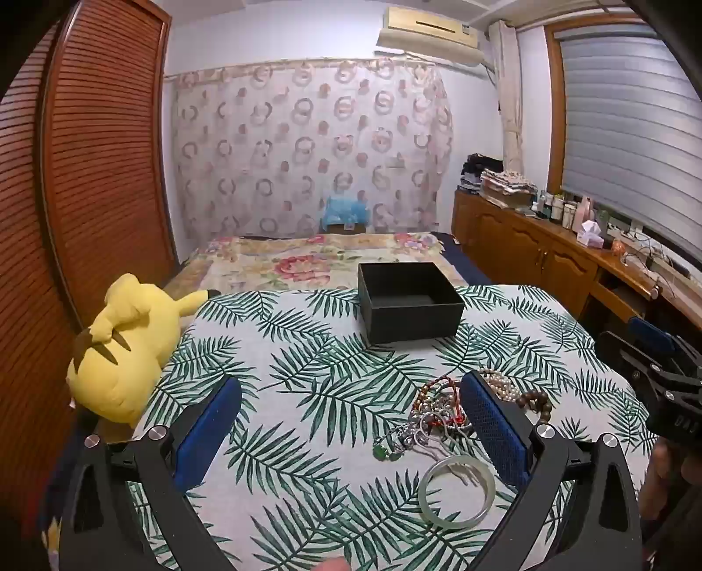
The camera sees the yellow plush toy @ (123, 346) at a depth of 44.8 centimeters.
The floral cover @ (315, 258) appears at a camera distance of 130.3 centimeters.
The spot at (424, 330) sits 34.8 centimeters from the camera.
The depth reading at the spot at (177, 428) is 6.6 centimeters.
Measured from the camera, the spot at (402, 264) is 43.1 centimeters away.
